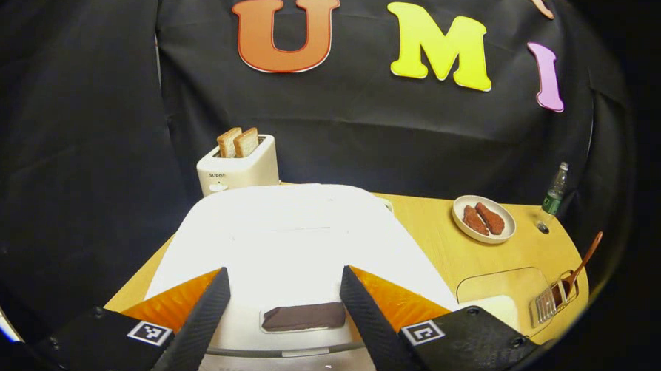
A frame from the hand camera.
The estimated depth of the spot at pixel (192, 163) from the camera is 709 millimeters.
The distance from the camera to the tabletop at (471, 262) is 390 millimeters.
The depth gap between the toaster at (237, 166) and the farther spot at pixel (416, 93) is 189 millimeters.
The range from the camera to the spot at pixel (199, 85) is 570 millimeters.
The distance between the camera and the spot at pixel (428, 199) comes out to 616 millimeters.
